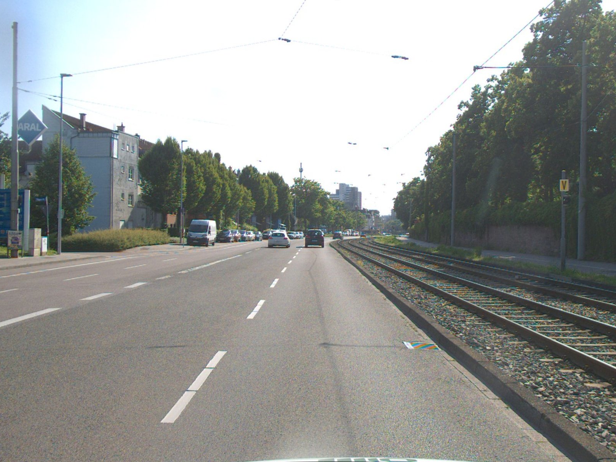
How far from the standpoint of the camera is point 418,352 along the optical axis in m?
8.09

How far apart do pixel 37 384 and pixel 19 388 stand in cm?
16

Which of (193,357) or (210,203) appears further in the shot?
(210,203)

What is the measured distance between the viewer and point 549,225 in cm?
3572

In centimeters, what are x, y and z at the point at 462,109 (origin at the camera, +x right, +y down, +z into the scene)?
(1651, -1237, 6556)

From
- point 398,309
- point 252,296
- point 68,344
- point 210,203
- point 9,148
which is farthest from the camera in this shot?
point 210,203

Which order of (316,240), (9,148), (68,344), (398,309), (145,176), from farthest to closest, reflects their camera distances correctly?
(145,176), (316,240), (9,148), (398,309), (68,344)

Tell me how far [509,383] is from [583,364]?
6.54 ft

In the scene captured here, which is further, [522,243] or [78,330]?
[522,243]

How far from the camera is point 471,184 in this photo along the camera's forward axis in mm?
54261

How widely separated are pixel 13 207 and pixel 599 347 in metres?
28.9

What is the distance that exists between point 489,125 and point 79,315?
47046mm

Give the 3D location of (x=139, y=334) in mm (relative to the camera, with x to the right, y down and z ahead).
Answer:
(-2457, 1441, 9191)

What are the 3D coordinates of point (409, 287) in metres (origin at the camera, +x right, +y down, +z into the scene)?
(2.90, 1.55, 17.63)

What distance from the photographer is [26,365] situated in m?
7.16

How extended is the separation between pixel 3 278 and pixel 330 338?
52.0 ft

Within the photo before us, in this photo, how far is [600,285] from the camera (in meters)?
18.2

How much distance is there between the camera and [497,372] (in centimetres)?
644

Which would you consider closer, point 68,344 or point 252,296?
point 68,344

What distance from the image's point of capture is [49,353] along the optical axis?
7.83 metres

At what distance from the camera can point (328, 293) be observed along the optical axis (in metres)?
15.5

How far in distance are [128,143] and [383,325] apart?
63502mm

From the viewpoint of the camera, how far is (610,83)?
3236 cm
